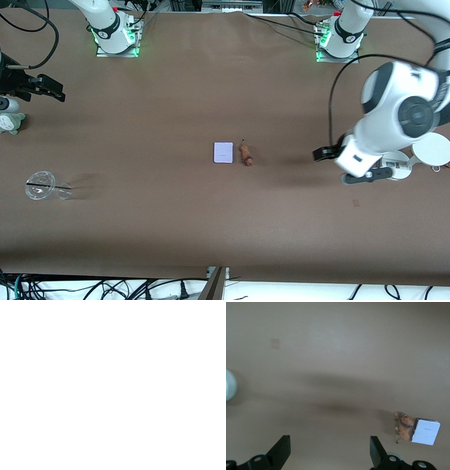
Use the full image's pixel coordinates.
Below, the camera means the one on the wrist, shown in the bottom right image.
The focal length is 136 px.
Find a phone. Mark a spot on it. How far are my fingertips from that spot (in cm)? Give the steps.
Where the fingertips would meet: pixel (330, 438), depth ≈ 16.4 cm
Phone: pixel (424, 432), depth ≈ 44.3 cm
Ahead = object depth - fingertip depth = 44.3 - 16.4 = 27.9 cm
Right of the fingertips ≈ 29.3 cm
Down from the fingertips ≈ 8.4 cm
Total distance = √(ahead² + right² + down²) = √(27.9² + 29.3² + 8.4²) = 41.3 cm
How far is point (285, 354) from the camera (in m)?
0.40
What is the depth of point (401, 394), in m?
0.43
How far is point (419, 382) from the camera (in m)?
0.42
